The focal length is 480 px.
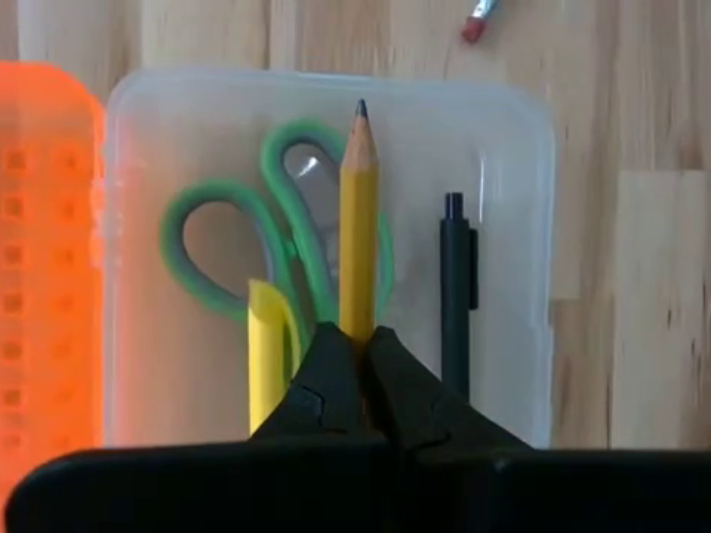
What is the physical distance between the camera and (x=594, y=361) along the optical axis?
0.189 metres

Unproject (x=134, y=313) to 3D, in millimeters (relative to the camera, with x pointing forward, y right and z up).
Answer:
(163, -77, -16)

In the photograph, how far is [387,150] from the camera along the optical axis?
0.582ft

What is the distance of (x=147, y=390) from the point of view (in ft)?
0.541

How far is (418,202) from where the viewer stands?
0.579 ft

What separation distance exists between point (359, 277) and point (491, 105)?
118 mm

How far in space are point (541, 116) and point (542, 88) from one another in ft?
0.035

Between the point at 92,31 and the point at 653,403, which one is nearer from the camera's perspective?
the point at 92,31

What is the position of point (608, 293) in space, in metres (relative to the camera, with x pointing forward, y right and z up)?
(0.189, 0.097, -0.011)

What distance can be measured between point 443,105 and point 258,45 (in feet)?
0.236

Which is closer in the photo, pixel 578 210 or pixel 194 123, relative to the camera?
pixel 194 123

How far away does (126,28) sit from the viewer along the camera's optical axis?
6.65 inches

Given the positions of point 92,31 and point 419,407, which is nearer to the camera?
point 419,407

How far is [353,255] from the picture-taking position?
0.314ft

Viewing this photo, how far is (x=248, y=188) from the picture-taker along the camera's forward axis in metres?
0.157

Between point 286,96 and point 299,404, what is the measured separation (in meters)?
0.111

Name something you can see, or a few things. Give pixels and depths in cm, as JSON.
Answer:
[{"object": "thin black pen", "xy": [455, 296], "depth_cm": 17.1}, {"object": "yellow marker", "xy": [268, 348], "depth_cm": 15.1}, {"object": "sharpened yellow wooden pencil", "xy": [357, 222], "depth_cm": 9.4}]

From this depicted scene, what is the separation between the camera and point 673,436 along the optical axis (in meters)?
0.193
